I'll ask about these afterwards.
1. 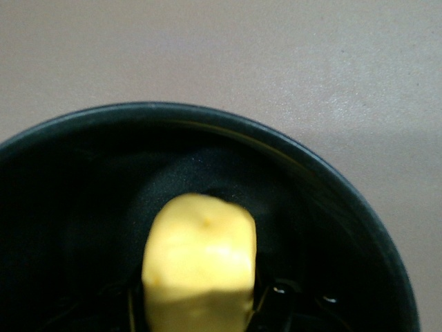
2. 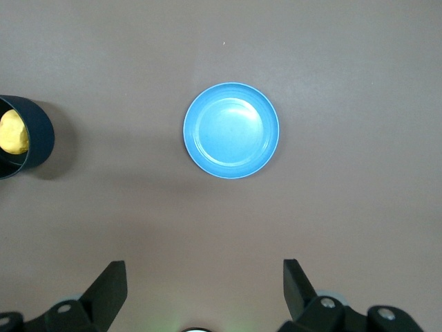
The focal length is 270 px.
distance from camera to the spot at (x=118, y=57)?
55.0 centimeters
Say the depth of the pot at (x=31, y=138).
52.1 centimeters
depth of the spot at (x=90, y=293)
11.5 centimeters
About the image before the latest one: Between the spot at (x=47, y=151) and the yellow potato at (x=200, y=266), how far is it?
7.7 centimeters
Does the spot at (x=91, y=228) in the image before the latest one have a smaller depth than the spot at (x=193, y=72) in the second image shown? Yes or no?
Yes
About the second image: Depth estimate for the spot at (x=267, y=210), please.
60.4 centimeters
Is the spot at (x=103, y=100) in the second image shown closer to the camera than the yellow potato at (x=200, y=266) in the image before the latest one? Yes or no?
No
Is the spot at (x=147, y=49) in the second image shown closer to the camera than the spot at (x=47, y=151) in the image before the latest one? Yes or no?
No
